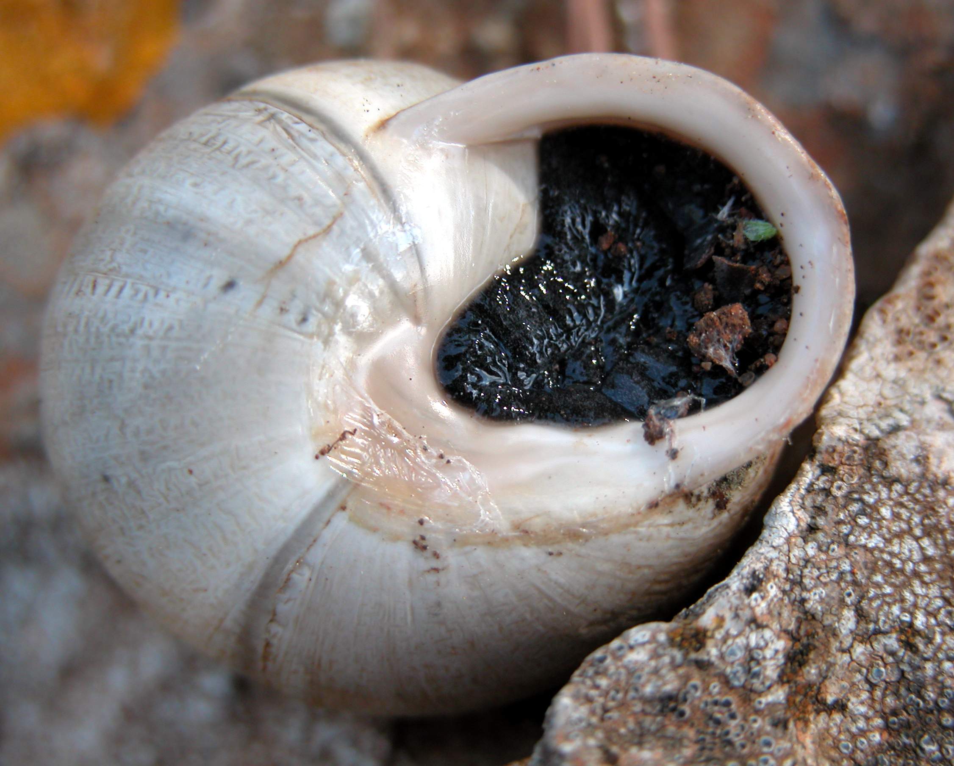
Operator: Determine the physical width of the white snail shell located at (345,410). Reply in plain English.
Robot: The white snail shell located at (345,410) measures 1.2 inches across.
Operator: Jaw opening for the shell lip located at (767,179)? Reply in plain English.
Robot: Measured across, the shell lip located at (767,179) comes to 0.7 inches.
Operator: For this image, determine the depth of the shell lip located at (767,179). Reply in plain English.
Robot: The distance between the lens and the shell lip located at (767,179) is 1.7 inches.
